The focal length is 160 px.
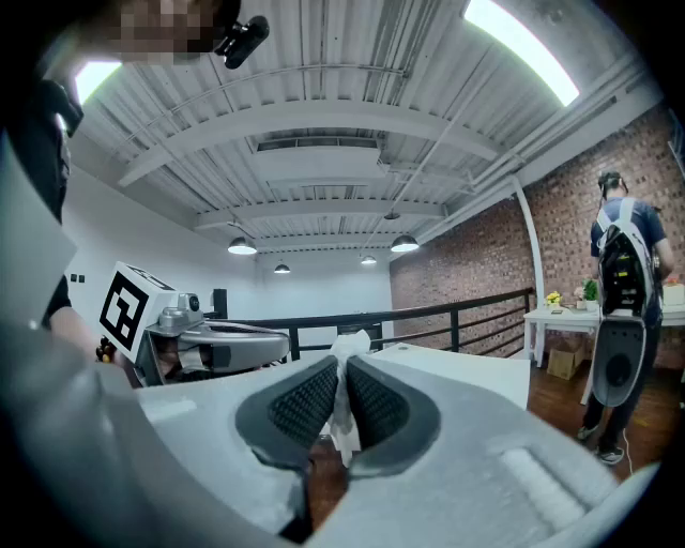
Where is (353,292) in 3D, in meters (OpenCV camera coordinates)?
(0.326, 0.575, 5.936)

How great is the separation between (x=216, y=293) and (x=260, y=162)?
1.98 m

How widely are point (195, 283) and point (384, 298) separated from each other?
5.82 m

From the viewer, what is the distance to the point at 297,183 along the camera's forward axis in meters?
1.98

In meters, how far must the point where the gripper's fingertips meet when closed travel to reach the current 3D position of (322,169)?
2.18

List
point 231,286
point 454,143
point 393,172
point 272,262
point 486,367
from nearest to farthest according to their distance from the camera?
point 486,367 < point 454,143 < point 393,172 < point 231,286 < point 272,262

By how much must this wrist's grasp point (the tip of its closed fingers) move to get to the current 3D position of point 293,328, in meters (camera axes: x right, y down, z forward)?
(-0.378, 0.331, 1.059)

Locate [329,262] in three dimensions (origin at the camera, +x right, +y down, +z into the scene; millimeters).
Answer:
(-580, -530, 5936)

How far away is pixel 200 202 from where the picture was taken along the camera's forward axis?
7.738ft

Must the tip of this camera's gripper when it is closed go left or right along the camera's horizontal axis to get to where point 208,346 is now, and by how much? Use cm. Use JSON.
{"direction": "left", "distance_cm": 11.3}

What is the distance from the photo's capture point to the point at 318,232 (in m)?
4.71

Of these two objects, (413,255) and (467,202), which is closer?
(467,202)

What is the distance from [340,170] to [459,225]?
2.71m

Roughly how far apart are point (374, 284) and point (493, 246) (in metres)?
4.20

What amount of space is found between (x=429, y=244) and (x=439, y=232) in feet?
1.72

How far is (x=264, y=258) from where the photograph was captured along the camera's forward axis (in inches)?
224.16

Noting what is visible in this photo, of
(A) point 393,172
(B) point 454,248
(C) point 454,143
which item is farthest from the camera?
(B) point 454,248

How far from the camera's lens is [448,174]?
2.05 m

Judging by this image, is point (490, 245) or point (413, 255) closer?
point (490, 245)

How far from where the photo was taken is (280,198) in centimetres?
279.9

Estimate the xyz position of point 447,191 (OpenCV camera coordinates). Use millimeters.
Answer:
(2079, -1741, 2733)

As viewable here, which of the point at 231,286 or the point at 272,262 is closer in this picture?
the point at 231,286

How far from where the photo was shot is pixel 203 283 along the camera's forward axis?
3176mm

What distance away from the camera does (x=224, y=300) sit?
219.0cm

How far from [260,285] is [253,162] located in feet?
15.05

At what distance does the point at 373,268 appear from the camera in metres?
6.07

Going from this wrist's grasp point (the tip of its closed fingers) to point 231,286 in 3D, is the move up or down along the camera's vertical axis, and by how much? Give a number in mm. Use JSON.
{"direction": "down", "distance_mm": 226}
